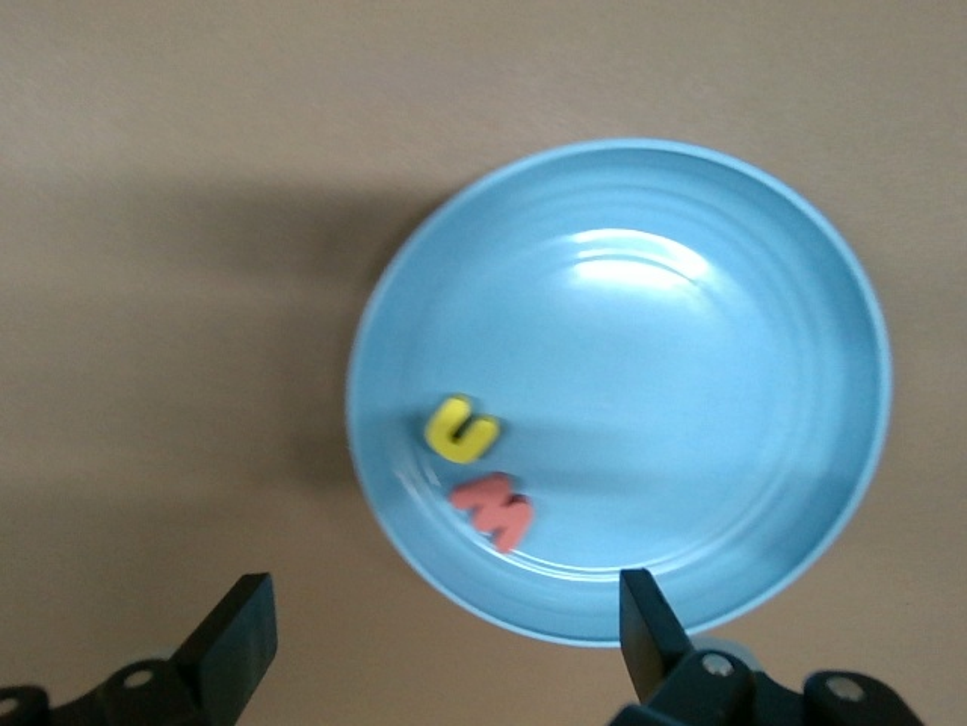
<question>Let me know whether the red letter seen at (497, 507) exceeds 0.01 meters in width.
Options: Yes | No</question>
<answer>Yes</answer>
<question>how long is the thing, the red letter seen at (497, 507)
Options: 0.151 meters | 0.070 meters | 0.324 meters | 0.033 meters</question>
<answer>0.033 meters</answer>
<question>Please tell me the depth of the yellow letter seen at (461, 428) as seen from the camera.
Options: 0.235 meters | 0.148 meters</question>
<answer>0.235 meters</answer>
<question>How far is the blue plate from me, looking through this camera?
Options: 0.228 meters | 0.108 meters</question>
<answer>0.228 meters</answer>
